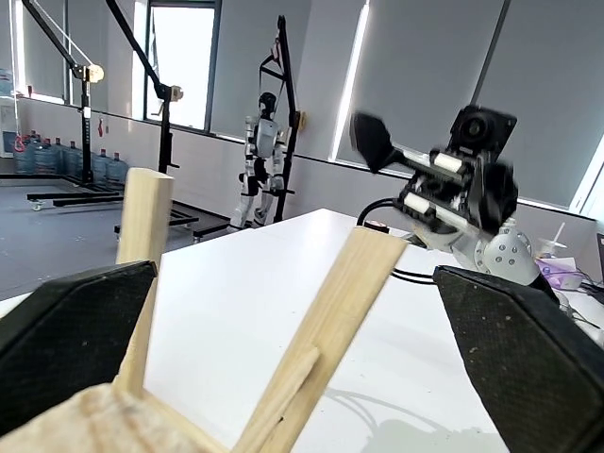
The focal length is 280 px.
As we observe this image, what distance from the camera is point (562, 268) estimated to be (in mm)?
943

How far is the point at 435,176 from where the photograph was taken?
9.68 inches

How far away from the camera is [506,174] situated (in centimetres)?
21.8

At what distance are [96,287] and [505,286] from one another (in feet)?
0.330

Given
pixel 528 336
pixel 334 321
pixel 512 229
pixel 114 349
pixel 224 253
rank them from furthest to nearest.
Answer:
pixel 224 253 → pixel 512 229 → pixel 334 321 → pixel 114 349 → pixel 528 336

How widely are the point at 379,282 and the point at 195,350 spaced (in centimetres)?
32.5

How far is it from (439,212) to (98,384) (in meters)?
0.242

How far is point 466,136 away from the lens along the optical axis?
0.235 meters

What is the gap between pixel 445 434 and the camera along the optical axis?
338mm

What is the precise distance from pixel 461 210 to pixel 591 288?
1151 mm

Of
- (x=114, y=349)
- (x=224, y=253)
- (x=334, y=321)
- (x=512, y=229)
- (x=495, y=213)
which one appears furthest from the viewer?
(x=224, y=253)

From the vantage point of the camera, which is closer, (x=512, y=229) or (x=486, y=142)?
(x=486, y=142)

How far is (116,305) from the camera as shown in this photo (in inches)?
3.13

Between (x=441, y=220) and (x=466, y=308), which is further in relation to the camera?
(x=441, y=220)

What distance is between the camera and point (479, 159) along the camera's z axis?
22.2 centimetres

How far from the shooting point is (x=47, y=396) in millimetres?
58

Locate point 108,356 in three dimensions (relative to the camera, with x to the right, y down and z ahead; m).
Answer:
(-0.052, 0.029, 0.077)

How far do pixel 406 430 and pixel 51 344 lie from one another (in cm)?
37.6

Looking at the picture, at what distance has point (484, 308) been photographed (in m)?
0.073

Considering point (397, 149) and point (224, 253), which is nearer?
point (397, 149)

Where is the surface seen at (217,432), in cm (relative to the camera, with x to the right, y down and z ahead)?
(-8.3, 18.3, 28.4)

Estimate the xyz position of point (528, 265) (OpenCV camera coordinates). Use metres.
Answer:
(0.244, 0.020, 0.309)
